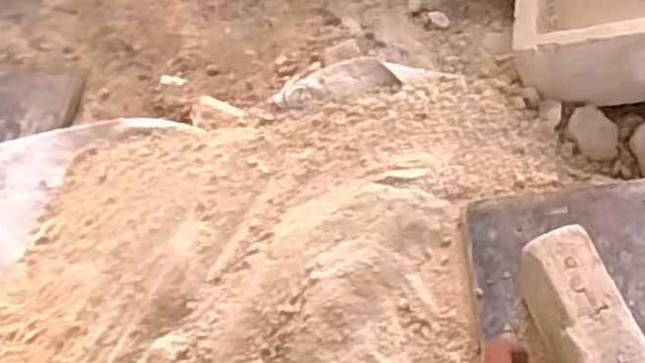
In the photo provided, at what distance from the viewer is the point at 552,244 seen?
52.4 cm

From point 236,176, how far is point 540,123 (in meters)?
0.293

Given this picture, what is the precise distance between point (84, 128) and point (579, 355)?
55.6 centimetres

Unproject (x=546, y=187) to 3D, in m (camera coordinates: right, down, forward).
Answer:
(0.209, 0.007, 0.689)

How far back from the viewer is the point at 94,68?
87.4 centimetres

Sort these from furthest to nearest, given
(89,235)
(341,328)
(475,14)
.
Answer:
(475,14) → (89,235) → (341,328)

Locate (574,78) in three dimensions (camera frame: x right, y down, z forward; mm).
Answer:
(246, -101, 715)

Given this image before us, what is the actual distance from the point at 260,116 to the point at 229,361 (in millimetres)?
255

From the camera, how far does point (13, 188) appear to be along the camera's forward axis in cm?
80.6

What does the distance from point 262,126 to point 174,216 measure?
12.6 centimetres

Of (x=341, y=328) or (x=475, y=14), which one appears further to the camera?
(x=475, y=14)

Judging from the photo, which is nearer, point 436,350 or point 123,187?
point 436,350

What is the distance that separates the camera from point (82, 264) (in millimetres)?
729

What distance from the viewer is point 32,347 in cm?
69.8

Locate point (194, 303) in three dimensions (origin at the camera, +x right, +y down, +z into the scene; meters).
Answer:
(-0.098, 0.097, 0.659)

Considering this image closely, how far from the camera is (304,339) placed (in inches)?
24.30

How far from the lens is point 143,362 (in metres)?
0.648

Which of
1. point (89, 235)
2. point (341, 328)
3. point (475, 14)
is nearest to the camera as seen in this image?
point (341, 328)

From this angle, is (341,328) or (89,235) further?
(89,235)

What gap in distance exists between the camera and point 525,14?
2.434 ft

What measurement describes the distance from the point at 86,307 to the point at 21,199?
0.525 feet

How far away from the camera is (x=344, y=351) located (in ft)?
2.027

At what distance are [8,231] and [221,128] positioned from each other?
0.687 feet
